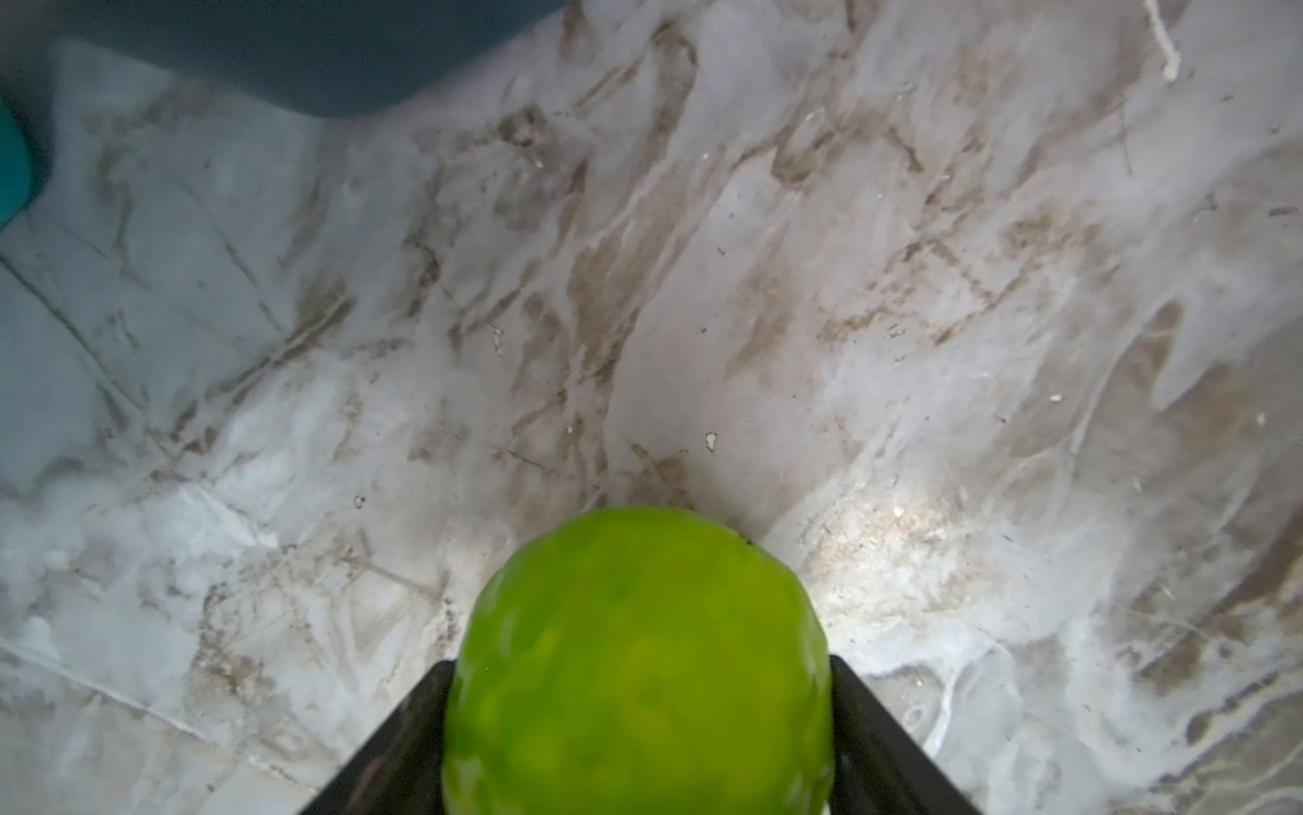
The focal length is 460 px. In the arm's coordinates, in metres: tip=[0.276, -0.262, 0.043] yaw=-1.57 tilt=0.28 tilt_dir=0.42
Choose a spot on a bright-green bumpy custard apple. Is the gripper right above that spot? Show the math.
Bright-green bumpy custard apple: at (645, 680)
Where the gripper would land: (658, 592)
Error right in the image ~ 0.003 m
Error up in the image ~ 0.022 m, after correcting for the viewing angle (in raw pixels, the point is below the landing spot)
Image right, in the arm's axes = (cos(yaw), sin(yaw)) = (cos(-1.57), sin(-1.57)) = (0.001, -1.000)
Image up, in the arm's axes = (-sin(yaw), cos(yaw)) = (1.000, 0.001)
Move = error right * image right + error up * image up = 0.003 * (0.001, -1.000) + 0.022 * (1.000, 0.001) = (0.022, -0.003) m
New position = tip + move = (0.276, -0.262) + (0.022, -0.003) = (0.298, -0.265) m
Distance to move = sqrt(0.022**2 + (-0.003)**2) = 0.022 m
Lined up (within 0.02 m)? 0.022 >= 0.02, so no
